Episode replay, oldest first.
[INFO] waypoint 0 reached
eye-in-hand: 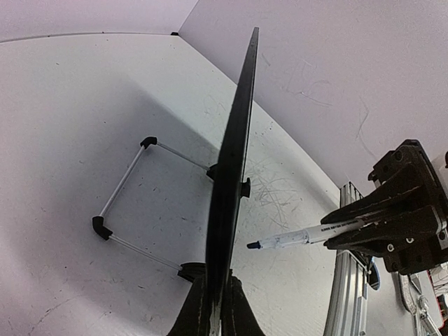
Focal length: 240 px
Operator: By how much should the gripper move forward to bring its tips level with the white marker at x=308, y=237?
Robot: around 0.035 m
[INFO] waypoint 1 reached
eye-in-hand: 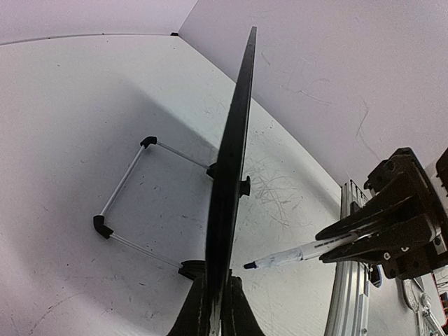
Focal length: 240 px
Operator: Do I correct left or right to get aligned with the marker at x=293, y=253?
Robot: right
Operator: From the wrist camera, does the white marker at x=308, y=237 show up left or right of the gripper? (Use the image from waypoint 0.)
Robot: right
